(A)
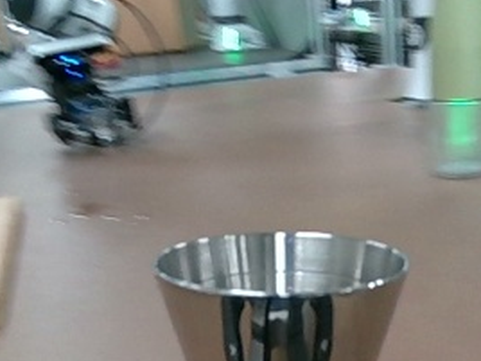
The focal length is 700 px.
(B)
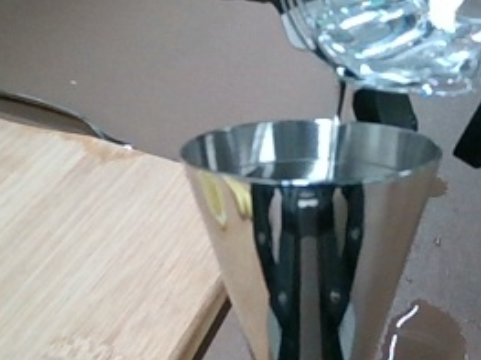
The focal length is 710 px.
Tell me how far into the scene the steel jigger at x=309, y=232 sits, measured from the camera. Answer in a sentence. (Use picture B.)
The distance from the camera to the steel jigger at x=309, y=232 is 11.2 cm.
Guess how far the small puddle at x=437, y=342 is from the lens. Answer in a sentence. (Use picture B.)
The small puddle at x=437, y=342 has a depth from the camera of 24.8 cm.
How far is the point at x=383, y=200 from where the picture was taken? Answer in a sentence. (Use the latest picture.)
The point at x=383, y=200 has a depth from the camera of 11.4 cm.
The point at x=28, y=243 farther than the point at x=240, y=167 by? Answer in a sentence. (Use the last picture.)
Relative to the camera, the point at x=28, y=243 is deeper than the point at x=240, y=167 by 11.4 cm.
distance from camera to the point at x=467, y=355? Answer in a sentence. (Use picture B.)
The point at x=467, y=355 appears at a camera distance of 24.4 cm.
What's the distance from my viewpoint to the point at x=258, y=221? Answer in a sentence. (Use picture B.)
The range from the camera to the point at x=258, y=221 is 11.4 cm.
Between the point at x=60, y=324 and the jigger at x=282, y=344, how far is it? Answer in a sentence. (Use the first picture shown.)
Going straight from the jigger at x=282, y=344 to the point at x=60, y=324 covers 40.6 cm.
